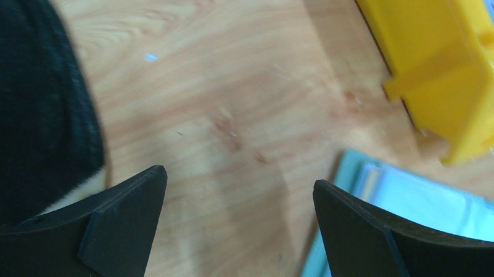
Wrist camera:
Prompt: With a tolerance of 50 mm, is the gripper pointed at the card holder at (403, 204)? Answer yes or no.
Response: no

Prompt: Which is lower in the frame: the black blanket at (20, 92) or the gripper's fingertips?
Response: In the frame, the gripper's fingertips appear lower than the black blanket at (20, 92).

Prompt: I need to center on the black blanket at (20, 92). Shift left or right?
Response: Left, judging by the image.

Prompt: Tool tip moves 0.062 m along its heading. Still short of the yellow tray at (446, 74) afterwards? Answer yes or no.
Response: no

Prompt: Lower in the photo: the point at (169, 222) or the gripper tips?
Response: In the photo, the point at (169, 222) appears lower than the gripper tips.

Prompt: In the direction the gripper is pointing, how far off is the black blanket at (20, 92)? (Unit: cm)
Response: 3.7 cm in the pointing direction.

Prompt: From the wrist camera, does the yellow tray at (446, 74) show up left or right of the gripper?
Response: right

